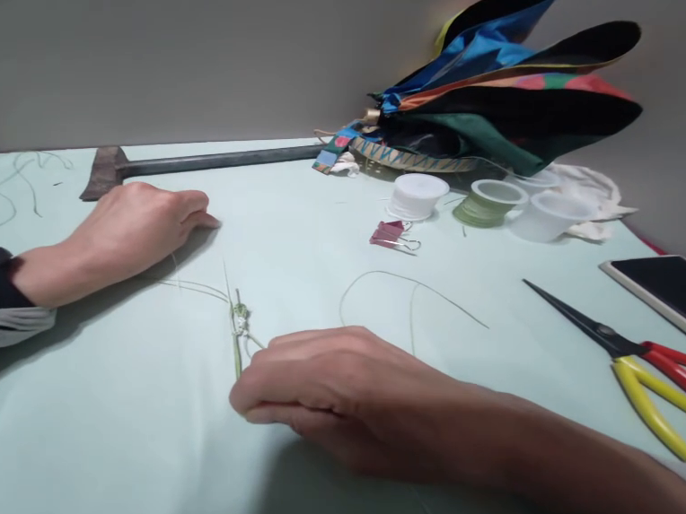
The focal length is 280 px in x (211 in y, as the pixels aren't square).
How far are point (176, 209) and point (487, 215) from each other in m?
0.28

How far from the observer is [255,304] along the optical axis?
0.20m

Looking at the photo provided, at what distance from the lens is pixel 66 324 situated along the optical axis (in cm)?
16.8

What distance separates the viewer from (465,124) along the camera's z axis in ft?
0.90

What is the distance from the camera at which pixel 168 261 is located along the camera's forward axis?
0.705ft

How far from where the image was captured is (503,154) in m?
0.29

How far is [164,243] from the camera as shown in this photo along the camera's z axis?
0.603 feet

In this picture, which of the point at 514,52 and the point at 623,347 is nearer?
the point at 623,347

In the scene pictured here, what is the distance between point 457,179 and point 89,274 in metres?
0.38

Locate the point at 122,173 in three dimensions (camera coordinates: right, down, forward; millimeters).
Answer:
(-255, -130, 282)

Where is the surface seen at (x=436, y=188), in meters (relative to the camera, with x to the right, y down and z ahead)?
(0.084, -0.085, 0.280)

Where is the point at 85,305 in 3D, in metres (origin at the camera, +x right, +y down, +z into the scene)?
(-0.188, 0.048, 0.179)

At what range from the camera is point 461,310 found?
0.23m

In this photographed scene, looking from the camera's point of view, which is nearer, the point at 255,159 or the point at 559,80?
the point at 559,80

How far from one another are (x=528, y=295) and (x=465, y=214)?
11.1 centimetres

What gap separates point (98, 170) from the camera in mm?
268

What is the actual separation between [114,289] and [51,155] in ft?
1.05

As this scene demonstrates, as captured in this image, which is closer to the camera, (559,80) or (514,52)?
(559,80)

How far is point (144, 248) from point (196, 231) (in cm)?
7.7

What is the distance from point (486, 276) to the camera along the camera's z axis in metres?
0.26

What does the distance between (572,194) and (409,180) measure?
20.9cm
